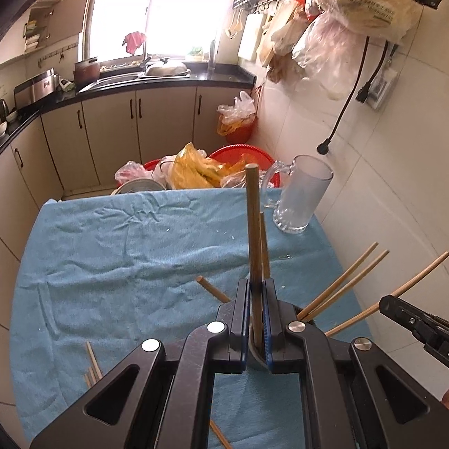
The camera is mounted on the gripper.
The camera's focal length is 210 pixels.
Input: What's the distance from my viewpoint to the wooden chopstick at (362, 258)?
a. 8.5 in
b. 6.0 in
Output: a. 8.5 in
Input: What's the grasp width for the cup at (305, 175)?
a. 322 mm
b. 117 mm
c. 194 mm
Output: b. 117 mm
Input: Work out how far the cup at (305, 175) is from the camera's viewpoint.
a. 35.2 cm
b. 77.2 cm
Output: a. 35.2 cm
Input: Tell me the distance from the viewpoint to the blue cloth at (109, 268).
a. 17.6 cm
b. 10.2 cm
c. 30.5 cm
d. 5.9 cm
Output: c. 30.5 cm
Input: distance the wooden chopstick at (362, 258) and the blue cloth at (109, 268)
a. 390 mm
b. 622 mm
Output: a. 390 mm
